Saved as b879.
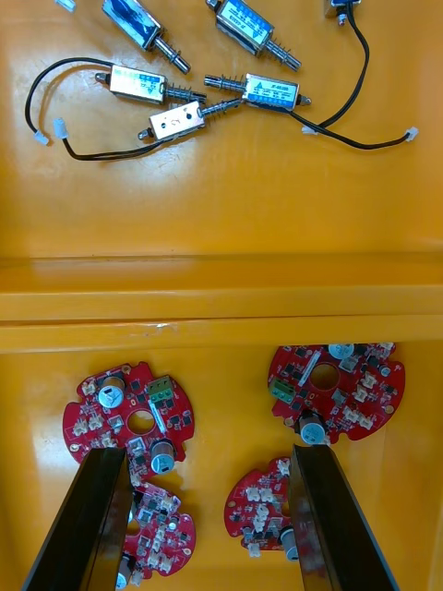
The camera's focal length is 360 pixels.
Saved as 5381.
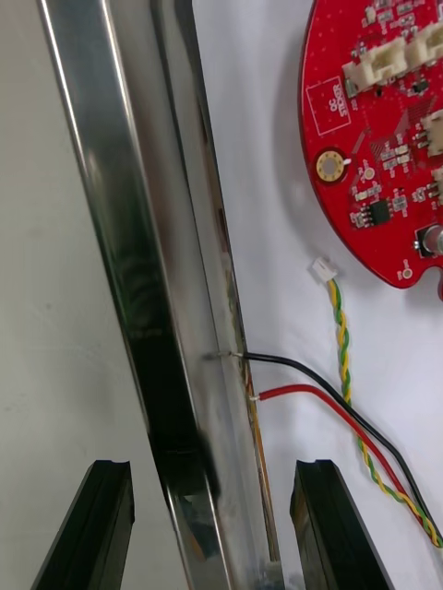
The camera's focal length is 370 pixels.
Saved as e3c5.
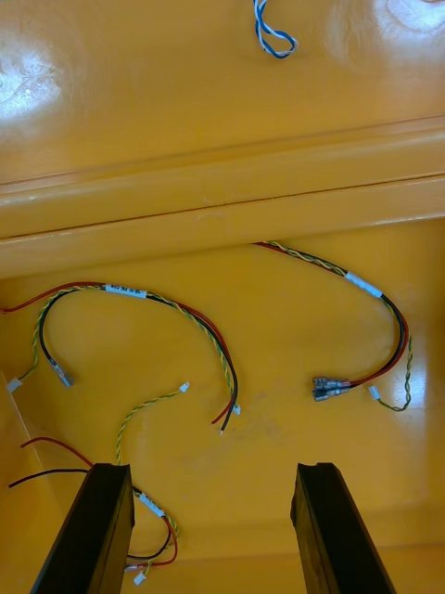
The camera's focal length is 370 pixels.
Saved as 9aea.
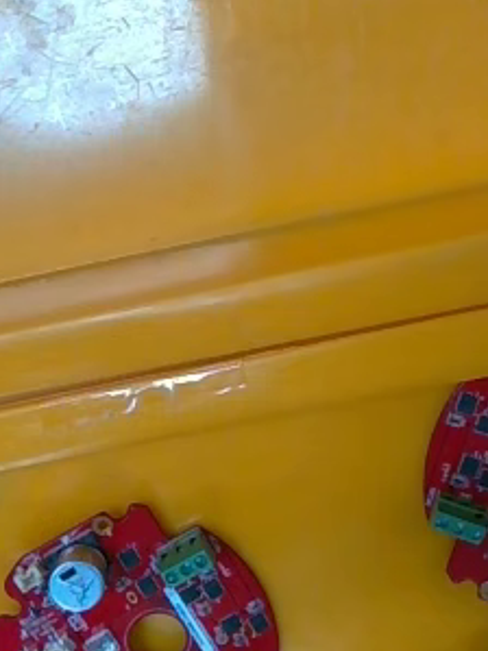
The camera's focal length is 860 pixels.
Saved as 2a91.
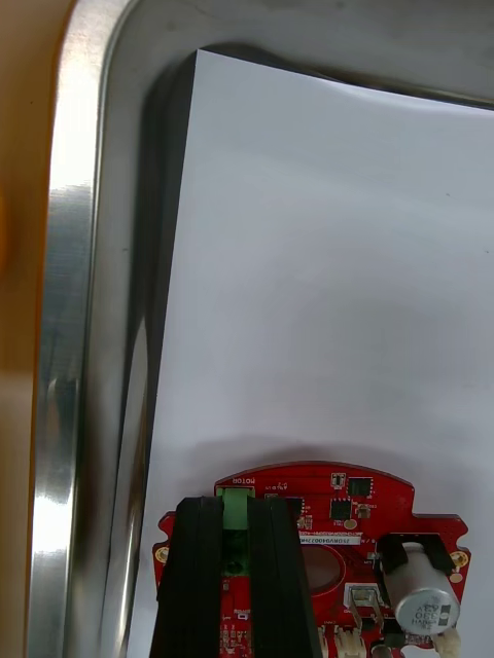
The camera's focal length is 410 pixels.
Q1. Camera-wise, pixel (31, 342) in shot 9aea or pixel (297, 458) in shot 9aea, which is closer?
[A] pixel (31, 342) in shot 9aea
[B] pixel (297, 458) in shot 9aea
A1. A

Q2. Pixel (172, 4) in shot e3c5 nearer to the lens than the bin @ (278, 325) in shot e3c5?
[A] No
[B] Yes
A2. B

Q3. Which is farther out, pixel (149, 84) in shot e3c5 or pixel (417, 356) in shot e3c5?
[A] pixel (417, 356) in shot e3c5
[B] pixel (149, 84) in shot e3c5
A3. A

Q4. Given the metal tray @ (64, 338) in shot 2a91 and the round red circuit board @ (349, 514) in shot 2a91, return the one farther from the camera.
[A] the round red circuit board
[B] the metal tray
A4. A

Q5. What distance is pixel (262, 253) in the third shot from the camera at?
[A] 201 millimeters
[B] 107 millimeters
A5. A

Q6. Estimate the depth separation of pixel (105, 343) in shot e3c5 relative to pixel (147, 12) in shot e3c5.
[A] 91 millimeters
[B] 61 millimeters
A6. B

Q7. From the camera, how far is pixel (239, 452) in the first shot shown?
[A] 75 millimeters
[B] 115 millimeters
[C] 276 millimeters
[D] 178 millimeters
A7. C

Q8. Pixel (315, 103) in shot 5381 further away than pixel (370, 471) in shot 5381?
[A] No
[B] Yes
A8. A

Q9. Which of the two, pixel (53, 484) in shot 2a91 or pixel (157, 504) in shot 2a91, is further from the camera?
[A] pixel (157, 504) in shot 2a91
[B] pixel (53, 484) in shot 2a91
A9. A

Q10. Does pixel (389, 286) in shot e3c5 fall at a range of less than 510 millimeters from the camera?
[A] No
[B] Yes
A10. B

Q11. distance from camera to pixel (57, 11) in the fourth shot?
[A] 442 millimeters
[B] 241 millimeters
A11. B

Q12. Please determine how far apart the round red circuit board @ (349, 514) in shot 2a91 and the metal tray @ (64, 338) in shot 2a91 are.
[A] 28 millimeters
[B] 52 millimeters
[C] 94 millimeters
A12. C

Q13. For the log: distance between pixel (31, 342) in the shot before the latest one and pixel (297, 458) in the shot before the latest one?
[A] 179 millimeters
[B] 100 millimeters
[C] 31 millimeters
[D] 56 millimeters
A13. B

